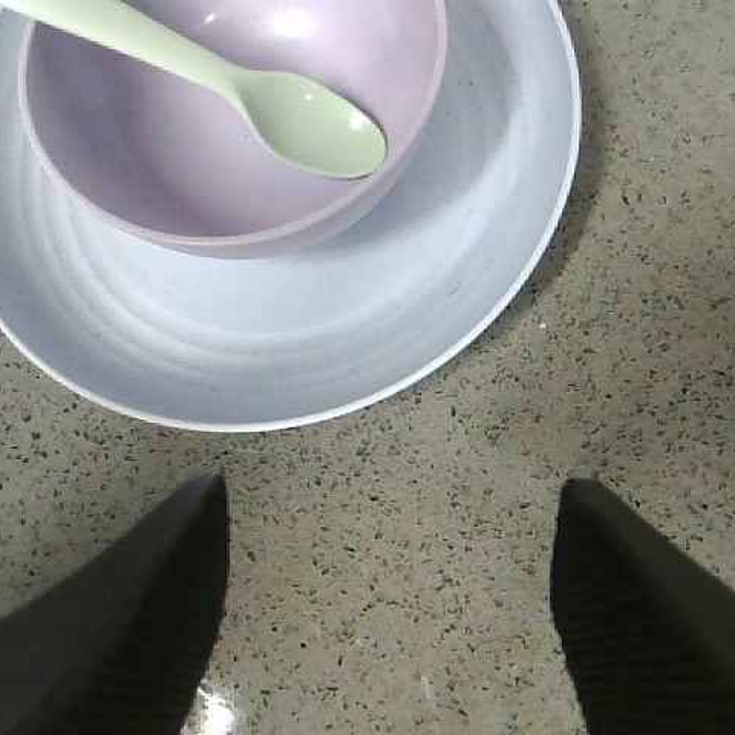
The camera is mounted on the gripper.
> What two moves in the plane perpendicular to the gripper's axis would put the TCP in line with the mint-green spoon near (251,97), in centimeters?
Left: 4.7 cm and up: 5.6 cm
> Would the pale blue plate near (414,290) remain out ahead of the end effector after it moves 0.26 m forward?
No
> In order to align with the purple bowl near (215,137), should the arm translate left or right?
Left
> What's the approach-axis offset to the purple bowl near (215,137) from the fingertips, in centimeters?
19.4 cm
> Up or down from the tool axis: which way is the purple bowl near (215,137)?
Up
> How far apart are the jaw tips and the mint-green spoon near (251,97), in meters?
0.185 m
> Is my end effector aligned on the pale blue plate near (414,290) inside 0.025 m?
Yes
